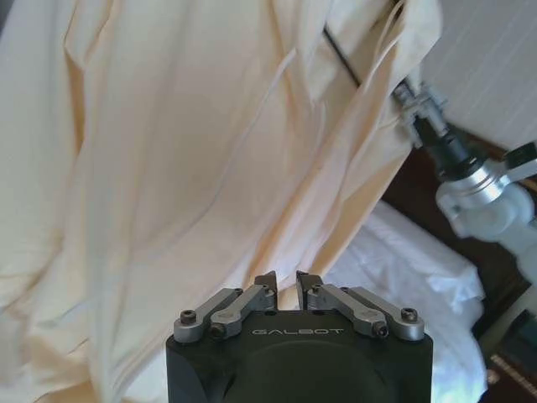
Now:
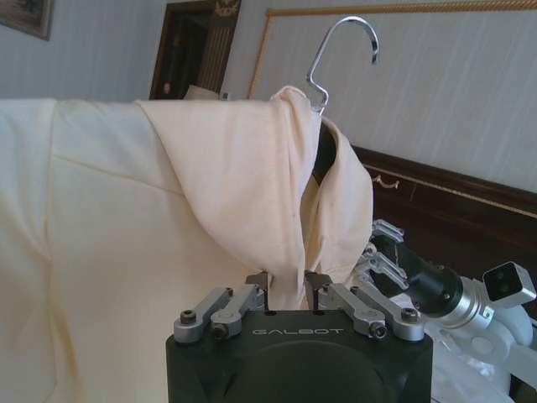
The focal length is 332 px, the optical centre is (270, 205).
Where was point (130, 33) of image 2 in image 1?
out of view
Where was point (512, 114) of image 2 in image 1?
out of view
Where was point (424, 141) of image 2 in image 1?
[462, 99]
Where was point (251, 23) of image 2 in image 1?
out of view
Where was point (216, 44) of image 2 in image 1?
out of view
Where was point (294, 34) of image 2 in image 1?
out of view
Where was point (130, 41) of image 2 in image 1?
out of view
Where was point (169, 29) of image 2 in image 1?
out of view
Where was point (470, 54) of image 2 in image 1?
out of view
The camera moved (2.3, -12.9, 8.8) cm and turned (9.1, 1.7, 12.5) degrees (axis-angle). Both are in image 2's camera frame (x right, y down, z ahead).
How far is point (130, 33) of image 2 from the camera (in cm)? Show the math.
Match in image 1: out of view, so can't triangulate
Estimated depth ≈ 322.1 cm
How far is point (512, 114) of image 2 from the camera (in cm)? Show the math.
Match in image 1: out of view, so can't triangulate
Estimated depth ≈ 141.9 cm
